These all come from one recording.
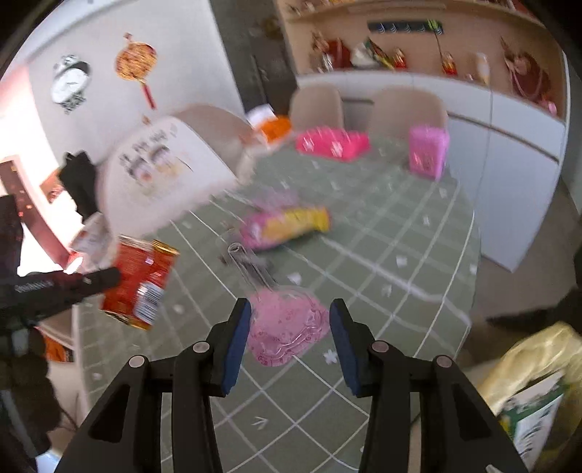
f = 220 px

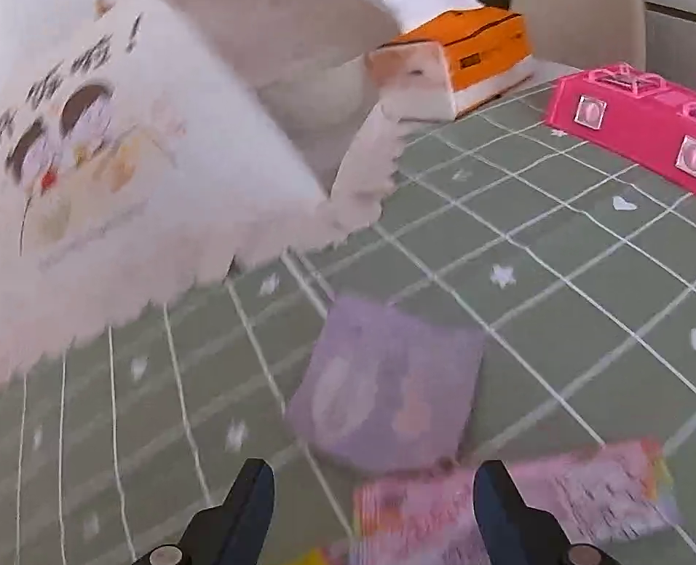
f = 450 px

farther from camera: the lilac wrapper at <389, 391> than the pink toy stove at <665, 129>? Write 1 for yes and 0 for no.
0
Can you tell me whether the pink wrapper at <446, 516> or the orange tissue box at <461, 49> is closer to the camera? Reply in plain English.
The pink wrapper sits closer.
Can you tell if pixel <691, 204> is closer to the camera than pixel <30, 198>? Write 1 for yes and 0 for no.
1
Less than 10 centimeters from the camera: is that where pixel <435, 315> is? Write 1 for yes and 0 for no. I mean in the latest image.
0
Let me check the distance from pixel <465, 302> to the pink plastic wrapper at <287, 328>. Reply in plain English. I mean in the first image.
Best guess: 21.6 centimeters.
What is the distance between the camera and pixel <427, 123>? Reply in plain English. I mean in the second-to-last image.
About 66.7 centimeters.
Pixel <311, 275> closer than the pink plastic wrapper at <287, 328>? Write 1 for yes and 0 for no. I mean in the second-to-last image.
0
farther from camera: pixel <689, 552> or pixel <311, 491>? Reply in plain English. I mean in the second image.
Pixel <311, 491> is more distant.
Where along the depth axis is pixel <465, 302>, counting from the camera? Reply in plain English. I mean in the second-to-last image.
Depth: 19.3 centimeters.
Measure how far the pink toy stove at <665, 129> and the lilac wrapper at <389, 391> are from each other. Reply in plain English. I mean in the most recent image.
It comes to 25.2 centimeters.
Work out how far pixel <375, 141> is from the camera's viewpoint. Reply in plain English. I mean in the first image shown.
It's roughly 53.8 centimeters from the lens.
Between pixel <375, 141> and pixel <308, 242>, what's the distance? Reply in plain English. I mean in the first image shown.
About 41.7 centimeters, straight-line.
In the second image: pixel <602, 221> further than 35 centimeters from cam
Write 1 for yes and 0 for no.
0
